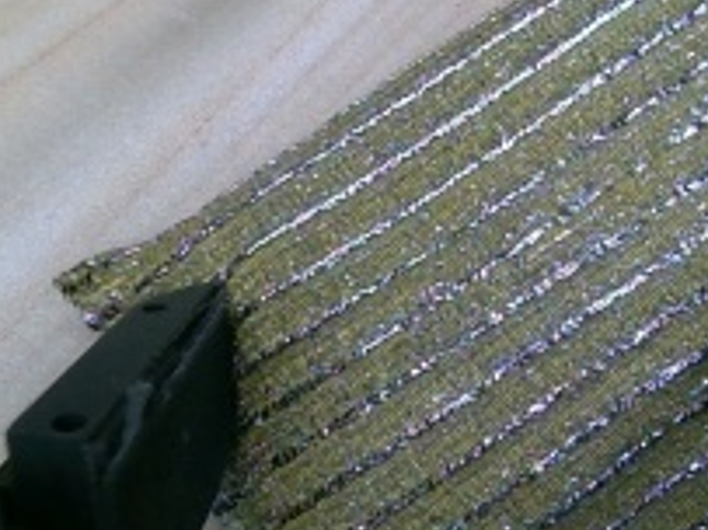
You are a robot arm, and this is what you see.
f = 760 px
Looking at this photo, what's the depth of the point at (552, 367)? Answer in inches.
The camera sees the point at (552, 367) at a depth of 3.5 inches.
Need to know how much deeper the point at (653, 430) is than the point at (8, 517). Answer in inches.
Relative to the camera, the point at (653, 430) is deeper than the point at (8, 517) by 0.8 inches.
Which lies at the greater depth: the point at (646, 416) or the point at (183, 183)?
From the camera's viewpoint, the farther of the point at (646, 416) and the point at (183, 183) is the point at (183, 183).
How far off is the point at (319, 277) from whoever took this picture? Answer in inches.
The camera is separated from the point at (319, 277) by 3.8 inches.
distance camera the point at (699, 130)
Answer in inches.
Seen from the camera, the point at (699, 130) lies at a depth of 3.8 inches.
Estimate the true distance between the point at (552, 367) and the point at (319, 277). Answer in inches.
Measured point to point, the point at (552, 367) and the point at (319, 277) are 1.2 inches apart.
